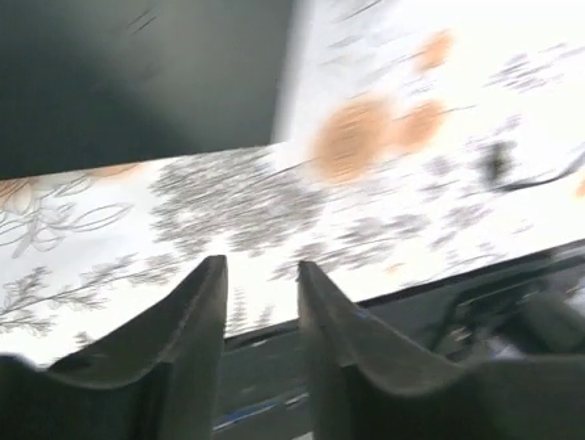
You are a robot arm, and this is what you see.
<question>What's the depth to the spot at (88, 273)?</question>
<answer>It's roughly 189 mm from the lens.</answer>
<question>Tell me which of the spot at (38, 150) and the spot at (403, 285) is more distant from the lens.</question>
<answer>The spot at (403, 285).</answer>
<question>need distance the spot at (560, 343) to the spot at (403, 285)</question>
<answer>Estimated: 163 mm.</answer>
<question>Need to know the nearer one: the spot at (266, 30) or the spot at (560, 343).</question>
<answer>I'd say the spot at (266, 30).</answer>
<question>Who's closer to the camera, the spot at (173, 97) or the spot at (395, 258)?</question>
<answer>The spot at (173, 97), it seems.</answer>
<question>Quick check: how far is the spot at (38, 150) from the spot at (395, 258)?</question>
<answer>They're about 226 mm apart.</answer>
